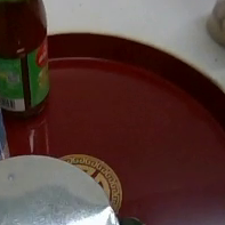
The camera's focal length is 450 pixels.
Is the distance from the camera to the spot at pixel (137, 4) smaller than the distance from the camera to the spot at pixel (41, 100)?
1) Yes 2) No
2
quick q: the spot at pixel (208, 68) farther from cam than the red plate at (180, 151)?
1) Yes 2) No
1
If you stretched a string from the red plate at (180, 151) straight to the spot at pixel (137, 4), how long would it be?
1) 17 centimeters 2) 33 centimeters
1
